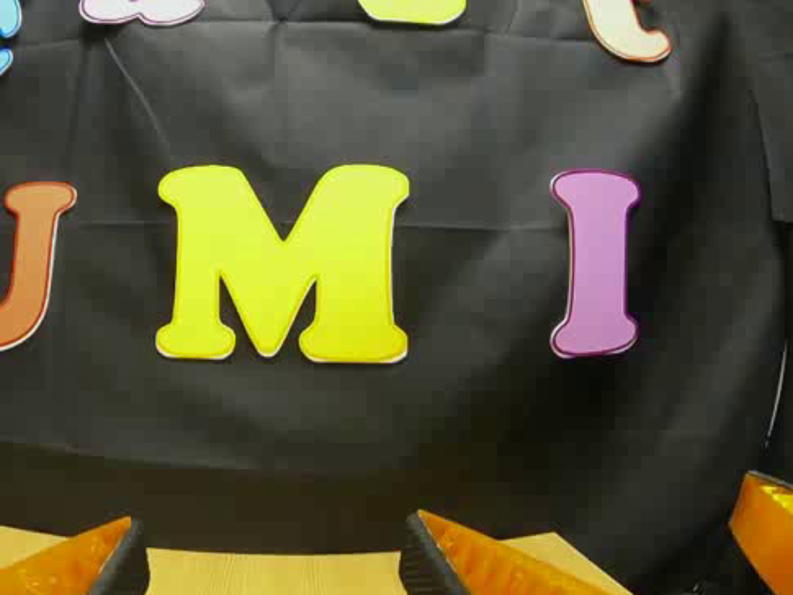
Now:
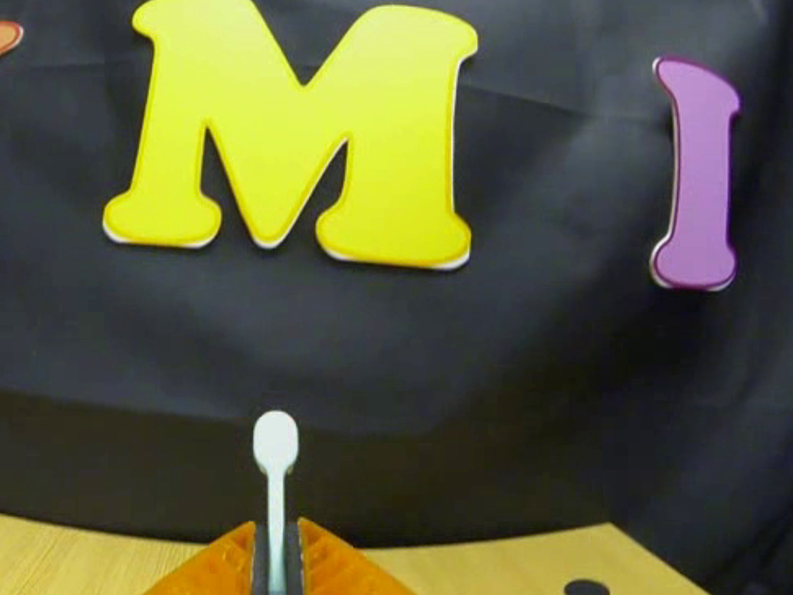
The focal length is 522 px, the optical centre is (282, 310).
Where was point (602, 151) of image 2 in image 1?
[510, 259]
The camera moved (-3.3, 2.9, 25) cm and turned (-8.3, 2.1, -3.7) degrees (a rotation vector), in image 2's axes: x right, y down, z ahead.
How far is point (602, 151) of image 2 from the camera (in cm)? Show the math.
In image 1: (510, 259)
Lens distortion: too large to triangulate
Depth ≈ 45.3 cm
